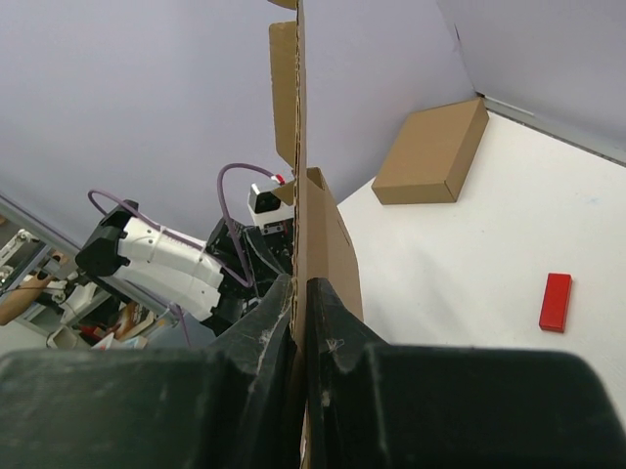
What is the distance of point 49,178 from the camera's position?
85.1cm

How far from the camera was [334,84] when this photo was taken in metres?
0.903

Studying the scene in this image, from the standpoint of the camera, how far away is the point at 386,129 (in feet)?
3.273

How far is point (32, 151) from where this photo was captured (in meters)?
0.815

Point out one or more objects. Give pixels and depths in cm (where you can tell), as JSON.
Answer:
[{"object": "small red block", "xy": [556, 301], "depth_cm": 53.0}, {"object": "cardboard sheet", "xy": [302, 147]}]

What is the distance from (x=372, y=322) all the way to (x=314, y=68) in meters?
0.574

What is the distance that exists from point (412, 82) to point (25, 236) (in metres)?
1.141

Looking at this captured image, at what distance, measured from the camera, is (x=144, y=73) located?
789mm

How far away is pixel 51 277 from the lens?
109.9 cm

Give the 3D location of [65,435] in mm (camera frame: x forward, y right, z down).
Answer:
(29, -19, 16)

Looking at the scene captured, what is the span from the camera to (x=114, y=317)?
1.371 m

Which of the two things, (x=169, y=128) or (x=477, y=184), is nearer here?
(x=477, y=184)

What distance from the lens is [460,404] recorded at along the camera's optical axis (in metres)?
0.030

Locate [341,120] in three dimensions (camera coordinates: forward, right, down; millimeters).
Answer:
(955, 78, -276)

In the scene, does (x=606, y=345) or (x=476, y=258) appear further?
(x=476, y=258)

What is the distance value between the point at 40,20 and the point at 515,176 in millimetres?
936

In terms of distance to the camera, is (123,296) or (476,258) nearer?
(476,258)

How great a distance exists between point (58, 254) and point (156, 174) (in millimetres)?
463
